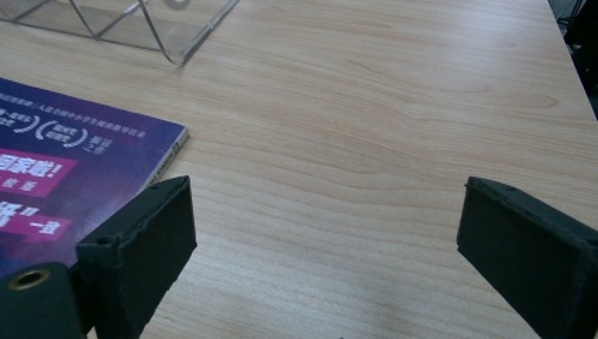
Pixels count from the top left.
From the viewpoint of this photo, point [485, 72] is 21.9 centimeters away.
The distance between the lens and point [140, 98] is 20.0 centimeters.
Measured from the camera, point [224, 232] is 14.6 centimeters away.
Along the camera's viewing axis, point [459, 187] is 16.2 centimeters out.
